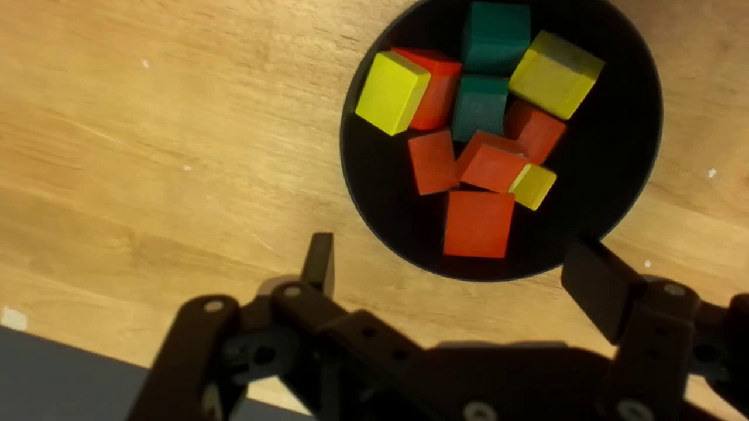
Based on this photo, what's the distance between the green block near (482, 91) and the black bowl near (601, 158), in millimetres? They're about 87 mm apart.
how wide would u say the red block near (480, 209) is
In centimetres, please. 4 cm or so.
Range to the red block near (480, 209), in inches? 11 in from the camera.
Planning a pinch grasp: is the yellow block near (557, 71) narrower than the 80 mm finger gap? yep
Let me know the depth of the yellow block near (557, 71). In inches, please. I'd say 9 in.
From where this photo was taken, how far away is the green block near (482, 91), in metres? Roughly 0.24 m.
